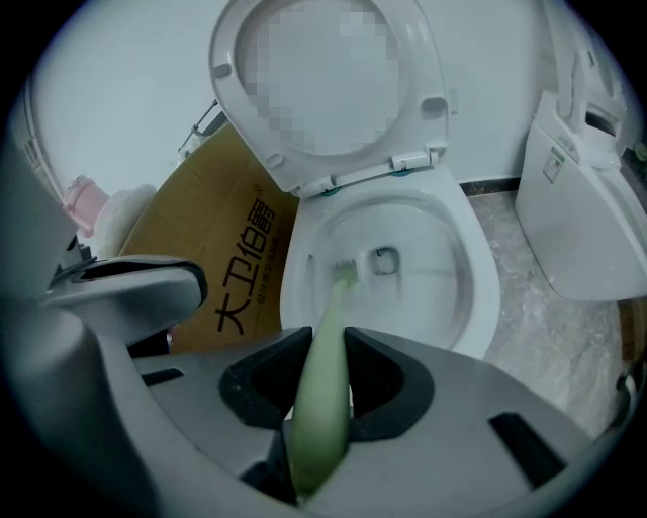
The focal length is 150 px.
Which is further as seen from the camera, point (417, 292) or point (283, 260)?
point (283, 260)

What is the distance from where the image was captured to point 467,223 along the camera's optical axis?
0.19 metres

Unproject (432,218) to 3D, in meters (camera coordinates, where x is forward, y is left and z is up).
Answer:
(0.278, -0.220, 0.077)

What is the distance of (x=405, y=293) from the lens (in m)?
0.35

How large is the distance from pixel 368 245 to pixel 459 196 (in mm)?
264

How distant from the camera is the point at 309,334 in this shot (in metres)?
0.10

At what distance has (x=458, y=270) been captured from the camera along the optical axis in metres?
0.21

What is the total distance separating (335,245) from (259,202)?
0.25 meters

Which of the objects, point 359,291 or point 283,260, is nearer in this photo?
point 359,291

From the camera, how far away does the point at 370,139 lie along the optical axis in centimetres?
23.0

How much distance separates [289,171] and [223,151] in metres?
0.20

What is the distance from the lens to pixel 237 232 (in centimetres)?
32.9

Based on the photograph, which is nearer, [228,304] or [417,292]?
[228,304]

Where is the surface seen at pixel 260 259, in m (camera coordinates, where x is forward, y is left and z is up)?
(0.379, 0.174, -0.012)

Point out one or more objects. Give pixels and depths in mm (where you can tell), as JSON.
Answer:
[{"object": "brown cardboard box", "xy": [218, 267], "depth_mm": 280}, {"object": "toilet brush", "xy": [335, 303]}, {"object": "toilet bowl", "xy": [488, 294]}, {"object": "mottled grey stone floor", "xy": [550, 348]}]

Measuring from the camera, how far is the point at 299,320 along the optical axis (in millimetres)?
249

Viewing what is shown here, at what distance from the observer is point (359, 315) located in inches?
13.71

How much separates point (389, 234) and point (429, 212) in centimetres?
12.8
